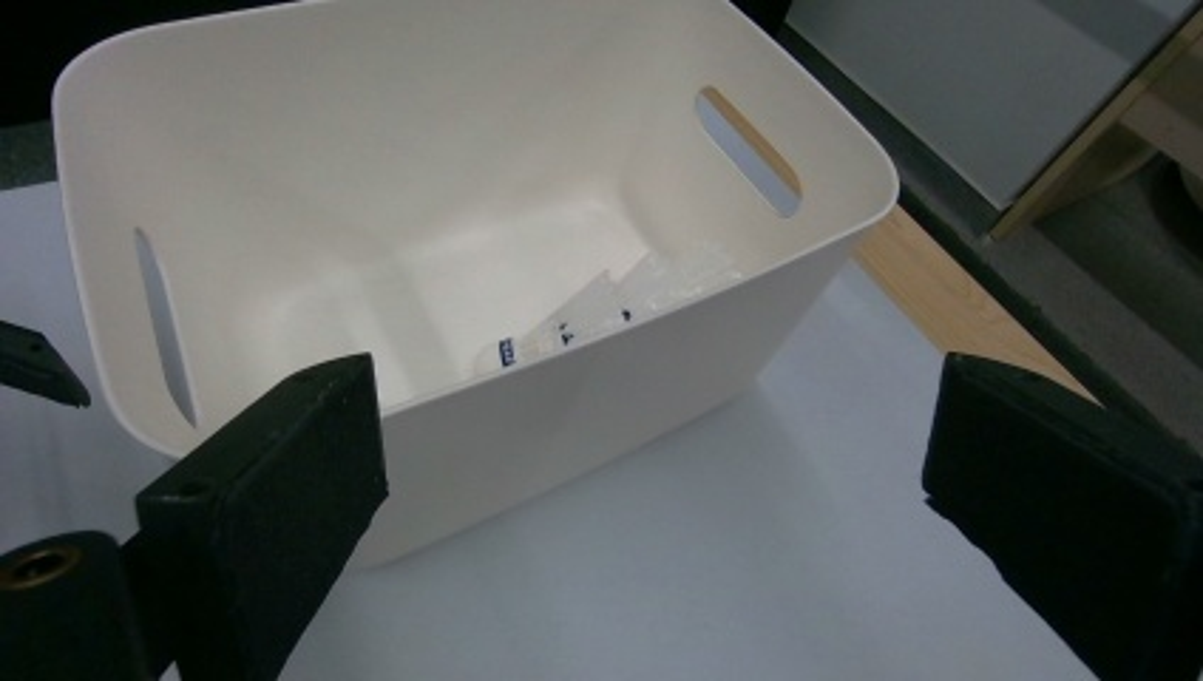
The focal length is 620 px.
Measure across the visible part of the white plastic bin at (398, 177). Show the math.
Physical size ≈ 25.2 cm
Edges: (89, 323), (895, 189)
Size in the image = √((895 − 89)² + (323 − 189)²) = 817 px
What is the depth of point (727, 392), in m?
0.308
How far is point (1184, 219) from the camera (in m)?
1.451
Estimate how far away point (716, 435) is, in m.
0.322
